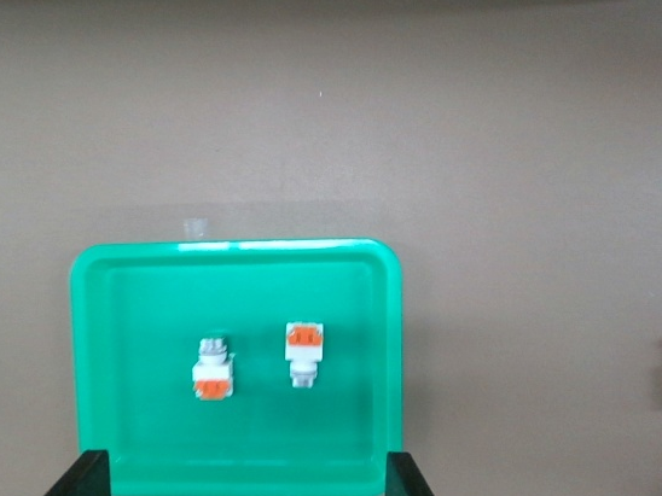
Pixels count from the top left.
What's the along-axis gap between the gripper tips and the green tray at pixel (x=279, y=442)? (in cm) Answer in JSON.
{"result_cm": 33.0}
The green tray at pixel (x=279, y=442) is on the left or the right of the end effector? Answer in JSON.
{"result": "right"}
